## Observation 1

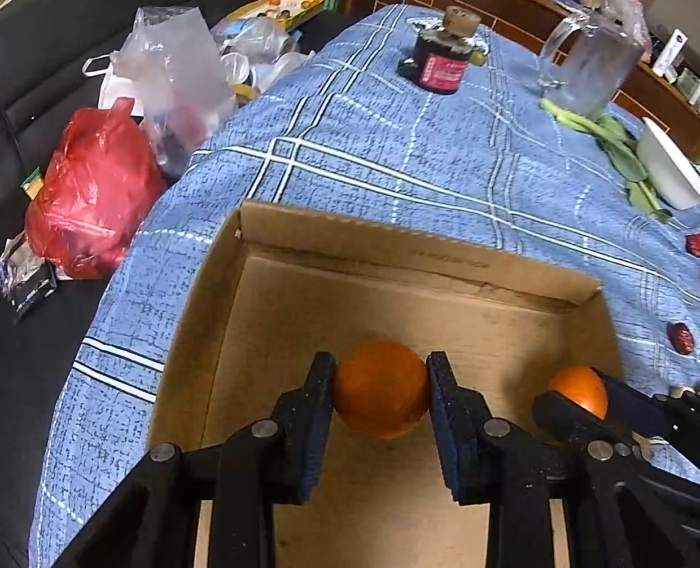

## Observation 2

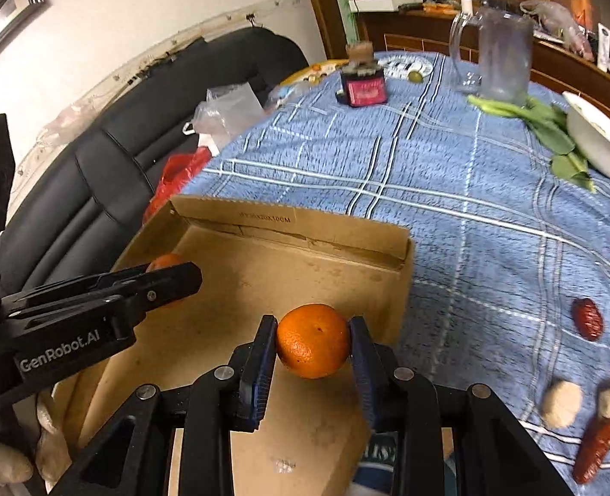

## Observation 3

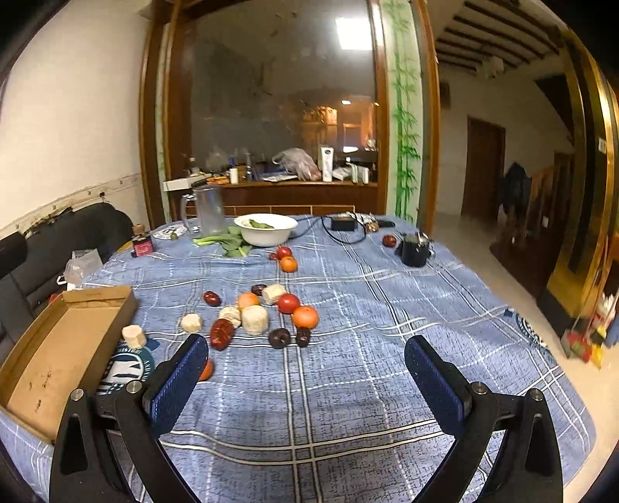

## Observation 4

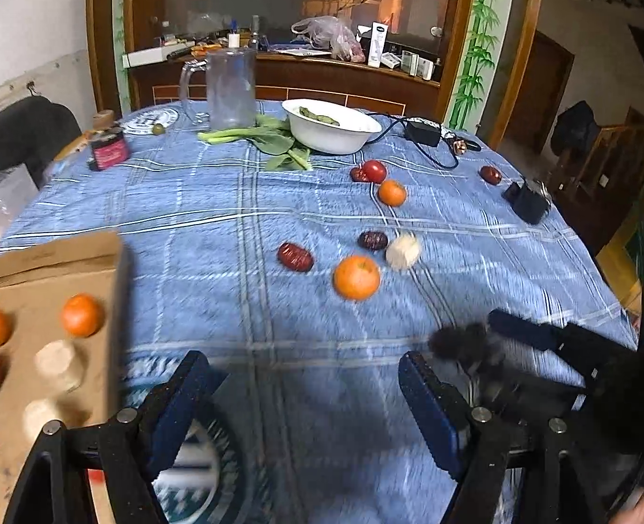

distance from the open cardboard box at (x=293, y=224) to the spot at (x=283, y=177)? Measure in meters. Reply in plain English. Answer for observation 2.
Taking depth into account, the open cardboard box at (x=293, y=224) and the spot at (x=283, y=177) are 0.090 m apart.

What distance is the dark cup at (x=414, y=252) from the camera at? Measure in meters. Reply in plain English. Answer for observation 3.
Relative to the camera, the dark cup at (x=414, y=252) sits at a depth of 0.450 m.

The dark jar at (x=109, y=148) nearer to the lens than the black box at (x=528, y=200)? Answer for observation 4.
Yes

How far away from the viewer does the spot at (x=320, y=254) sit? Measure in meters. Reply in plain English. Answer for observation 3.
The distance between the lens and the spot at (x=320, y=254) is 0.523 m.

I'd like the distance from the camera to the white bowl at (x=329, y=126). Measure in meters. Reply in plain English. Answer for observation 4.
The distance between the lens and the white bowl at (x=329, y=126) is 0.353 m.

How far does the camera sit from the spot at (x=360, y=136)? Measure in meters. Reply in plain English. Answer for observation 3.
The spot at (x=360, y=136) is at a depth of 1.067 m.

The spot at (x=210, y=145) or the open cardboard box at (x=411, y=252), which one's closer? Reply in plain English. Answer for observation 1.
From the camera's viewpoint, the closer of the open cardboard box at (x=411, y=252) and the spot at (x=210, y=145) is the open cardboard box at (x=411, y=252).

